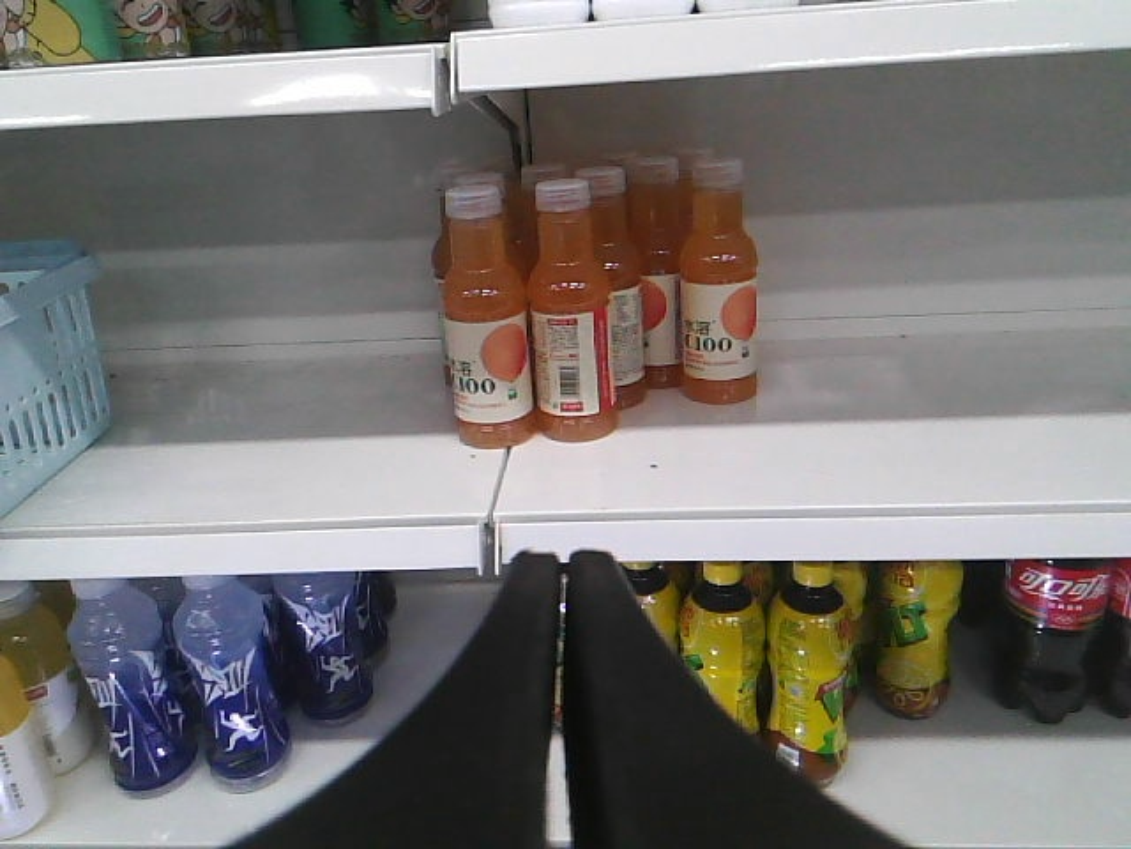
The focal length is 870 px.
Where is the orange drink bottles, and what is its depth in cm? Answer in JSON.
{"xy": [568, 299], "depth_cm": 64.0}
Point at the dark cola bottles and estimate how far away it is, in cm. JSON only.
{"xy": [1054, 618], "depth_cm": 72.4}
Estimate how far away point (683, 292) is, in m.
0.718
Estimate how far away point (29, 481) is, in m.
0.646
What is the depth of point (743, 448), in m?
0.653
